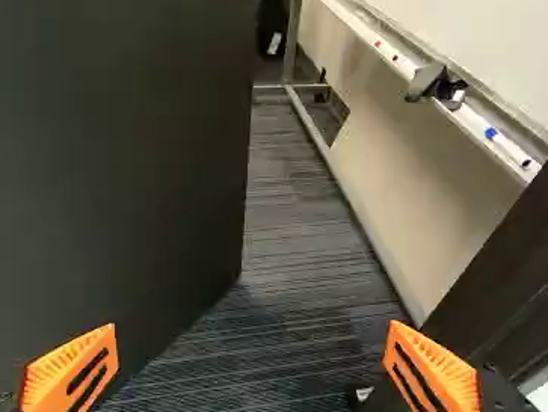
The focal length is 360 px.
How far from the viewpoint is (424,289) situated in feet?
3.938

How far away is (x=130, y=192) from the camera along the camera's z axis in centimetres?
66.0

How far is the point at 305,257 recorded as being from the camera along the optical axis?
139.5cm

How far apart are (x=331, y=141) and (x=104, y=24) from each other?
65.52 inches

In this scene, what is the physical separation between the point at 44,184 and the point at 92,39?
213 millimetres

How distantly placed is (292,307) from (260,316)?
0.118 meters

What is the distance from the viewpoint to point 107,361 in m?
0.168

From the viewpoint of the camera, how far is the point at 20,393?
111mm

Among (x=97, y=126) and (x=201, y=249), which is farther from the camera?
(x=201, y=249)

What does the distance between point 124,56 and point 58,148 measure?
16.6cm

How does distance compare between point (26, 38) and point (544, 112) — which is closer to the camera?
point (26, 38)

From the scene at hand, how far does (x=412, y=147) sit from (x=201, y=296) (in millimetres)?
875

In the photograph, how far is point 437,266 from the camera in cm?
116.2

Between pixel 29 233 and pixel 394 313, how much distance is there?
1123 millimetres

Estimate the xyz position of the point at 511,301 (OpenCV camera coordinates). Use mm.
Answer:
(249, 102, 392)

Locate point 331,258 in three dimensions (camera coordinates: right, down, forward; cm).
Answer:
(21.6, 20.8, 140.4)

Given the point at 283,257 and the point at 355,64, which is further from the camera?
the point at 355,64

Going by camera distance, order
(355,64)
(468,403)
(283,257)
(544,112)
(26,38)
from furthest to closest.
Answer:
(355,64) → (283,257) → (544,112) → (26,38) → (468,403)

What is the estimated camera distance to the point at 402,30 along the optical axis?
110.8 centimetres

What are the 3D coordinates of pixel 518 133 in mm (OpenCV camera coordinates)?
(481, -139, 777)

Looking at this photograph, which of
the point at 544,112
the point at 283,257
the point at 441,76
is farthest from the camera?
the point at 283,257

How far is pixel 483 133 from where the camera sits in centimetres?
80.6

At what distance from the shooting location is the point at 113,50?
20.55 inches
